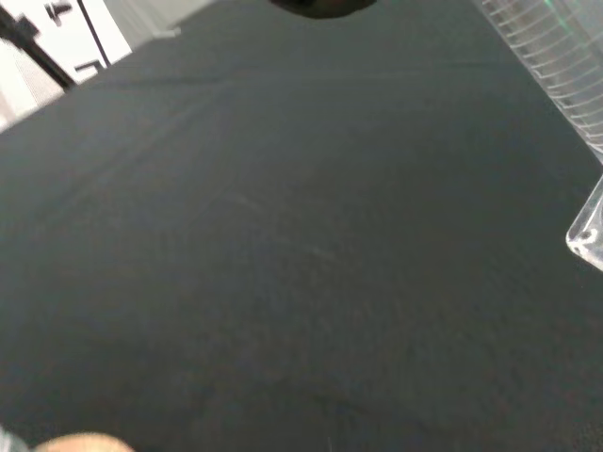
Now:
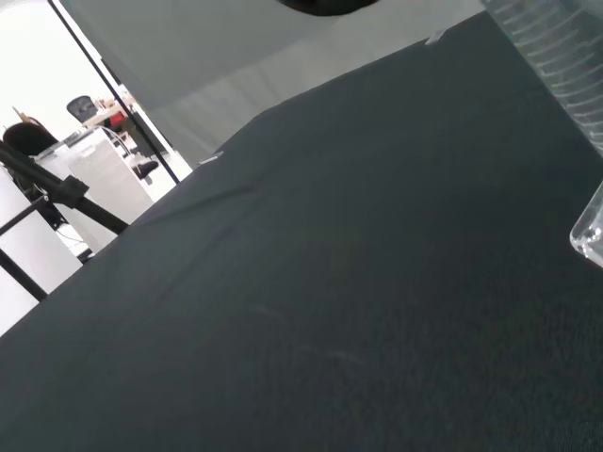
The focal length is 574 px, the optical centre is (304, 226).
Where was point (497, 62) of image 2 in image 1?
[465, 28]
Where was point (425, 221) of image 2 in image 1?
[388, 160]
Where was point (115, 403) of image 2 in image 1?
[94, 251]
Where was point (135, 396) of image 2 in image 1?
[115, 249]
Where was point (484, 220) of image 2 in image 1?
[437, 171]
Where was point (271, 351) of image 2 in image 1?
[248, 237]
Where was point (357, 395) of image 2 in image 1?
[324, 282]
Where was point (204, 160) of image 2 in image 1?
[160, 34]
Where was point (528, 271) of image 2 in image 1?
[465, 219]
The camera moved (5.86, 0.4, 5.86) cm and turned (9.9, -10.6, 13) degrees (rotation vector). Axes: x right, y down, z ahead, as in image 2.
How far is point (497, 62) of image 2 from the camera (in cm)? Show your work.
Match in image 1: (465, 28)
Lens distortion: small
Corrected for the turn = (465, 28) rotated by (-9.9, 10.6, -13) degrees = (535, 81)
Parallax in x = 535 - 497 = 38 px
Pixels from centre = 535 - 304 = 231 px
Depth = (focal length * move right - pixels from centre * move ahead) / parallax = (574 * 5.86 - 231 * 5.86) / 38 = (3363.64 - 1353.66) / 38 = 2009.98 / 38 = 52.9 cm
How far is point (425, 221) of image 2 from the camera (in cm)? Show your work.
Match in image 1: (388, 160)
Lens distortion: small
Corrected for the turn = (388, 160) rotated by (-9.9, 10.6, -13) degrees = (492, 228)
Parallax in x = 492 - 425 = 67 px
Pixels from centre = 492 - 304 = 188 px
Depth = (focal length * move right - pixels from centre * move ahead) / parallax = (574 * 5.86 - 188 * 5.86) / 67 = (3363.64 - 1101.68) / 67 = 2261.96 / 67 = 33.8 cm
